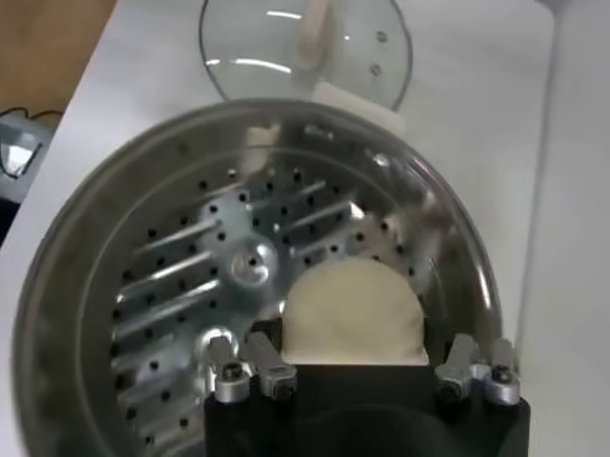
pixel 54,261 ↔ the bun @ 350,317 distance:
17.8 cm
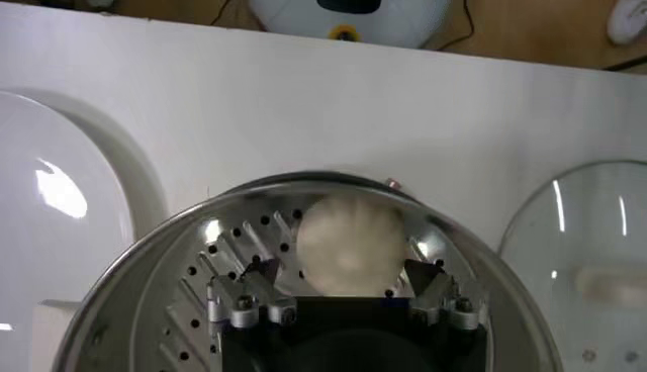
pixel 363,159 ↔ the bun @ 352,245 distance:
19.4 cm
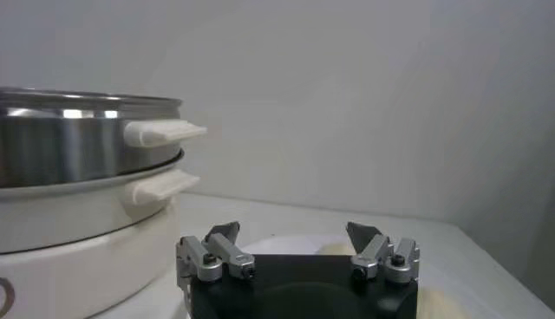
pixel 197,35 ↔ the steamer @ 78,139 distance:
44.9 cm
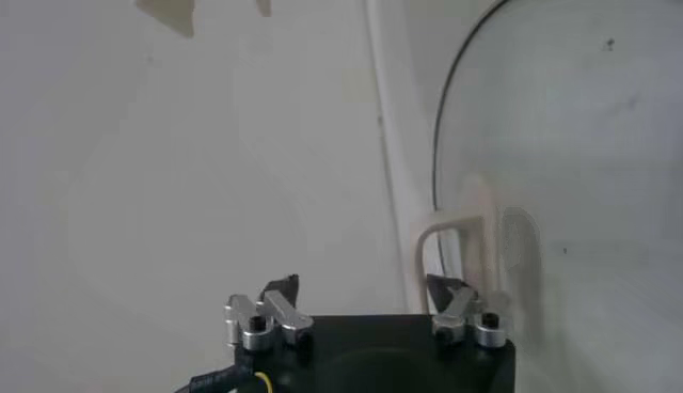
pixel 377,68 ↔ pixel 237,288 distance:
39.5 cm
